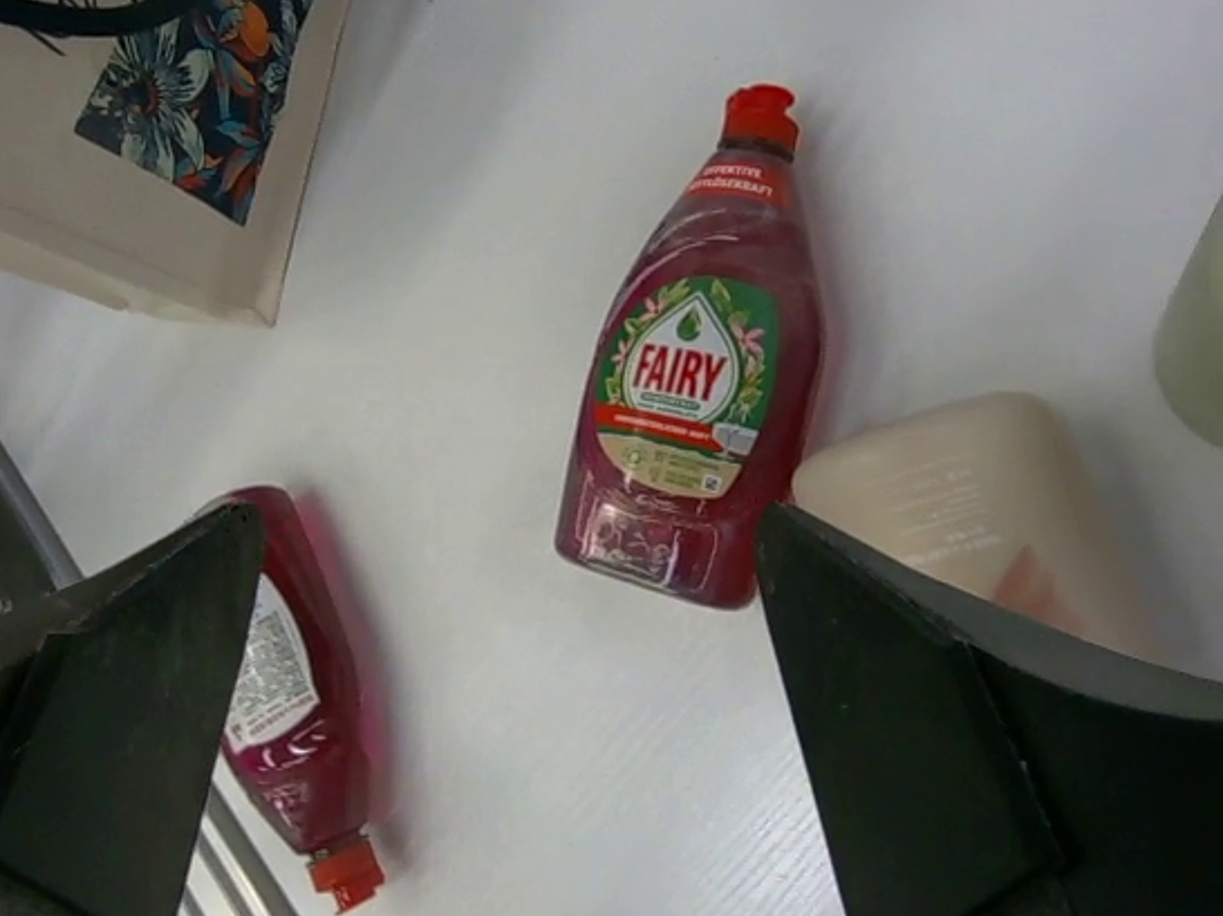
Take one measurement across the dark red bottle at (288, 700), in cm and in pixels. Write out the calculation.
Real size: about 18.7 cm
Opposite edges: (261, 489), (311, 878)
Size in pixels = sqrt((311 - 261)^2 + (878 - 489)^2) = 392 px
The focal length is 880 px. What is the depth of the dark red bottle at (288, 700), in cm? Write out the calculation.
Depth = focal length * real size / size in pixels = 880 * 18.7 / 392 = 42.0 cm
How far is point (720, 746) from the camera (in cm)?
35.1
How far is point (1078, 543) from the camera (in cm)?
26.0
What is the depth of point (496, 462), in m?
0.428
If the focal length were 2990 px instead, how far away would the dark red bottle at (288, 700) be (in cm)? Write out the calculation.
Depth = focal length * real size / size in pixels = 2990 * 18.7 / 392 = 142.6 cm
